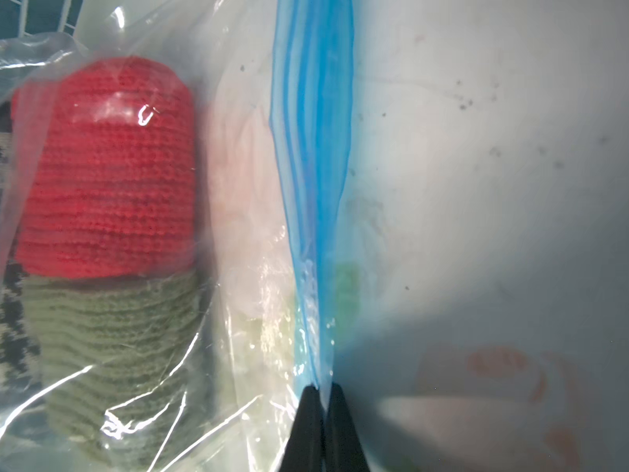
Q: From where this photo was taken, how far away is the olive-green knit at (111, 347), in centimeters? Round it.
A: 10 cm
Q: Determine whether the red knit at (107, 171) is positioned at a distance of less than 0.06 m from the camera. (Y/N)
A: N
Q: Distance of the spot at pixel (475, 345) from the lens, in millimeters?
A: 68 mm
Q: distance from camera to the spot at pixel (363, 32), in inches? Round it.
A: 3 in
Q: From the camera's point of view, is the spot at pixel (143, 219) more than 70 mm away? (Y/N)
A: Y
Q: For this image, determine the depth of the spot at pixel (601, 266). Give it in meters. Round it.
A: 0.05 m
